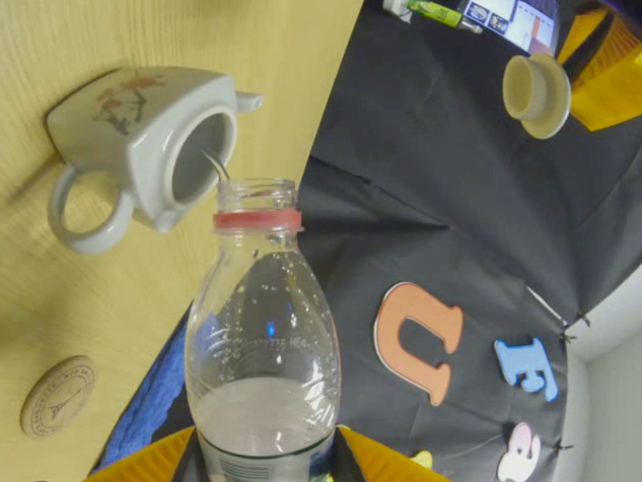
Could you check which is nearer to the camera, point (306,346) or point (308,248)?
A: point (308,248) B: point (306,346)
B: point (306,346)
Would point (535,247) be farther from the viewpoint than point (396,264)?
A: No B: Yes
B: Yes
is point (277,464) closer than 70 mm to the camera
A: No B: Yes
A: No
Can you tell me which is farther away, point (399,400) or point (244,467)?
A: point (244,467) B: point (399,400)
B: point (399,400)
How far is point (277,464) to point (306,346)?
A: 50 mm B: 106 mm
A: 50 mm
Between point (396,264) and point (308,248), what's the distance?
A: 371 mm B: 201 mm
B: 201 mm
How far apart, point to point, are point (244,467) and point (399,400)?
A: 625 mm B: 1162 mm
A: 625 mm
